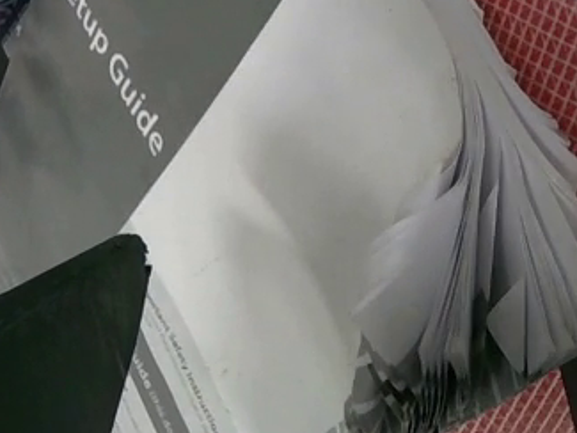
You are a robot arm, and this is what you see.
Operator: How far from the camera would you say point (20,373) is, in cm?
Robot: Estimated at 10.3cm.
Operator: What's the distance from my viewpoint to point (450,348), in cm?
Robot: Roughly 10.8cm from the viewpoint.
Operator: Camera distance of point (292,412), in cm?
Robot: About 17.7cm from the camera.
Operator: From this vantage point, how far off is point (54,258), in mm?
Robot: Point (54,258) sits about 266mm away.
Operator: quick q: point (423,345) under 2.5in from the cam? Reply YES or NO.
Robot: NO
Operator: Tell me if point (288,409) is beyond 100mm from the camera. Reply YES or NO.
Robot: YES
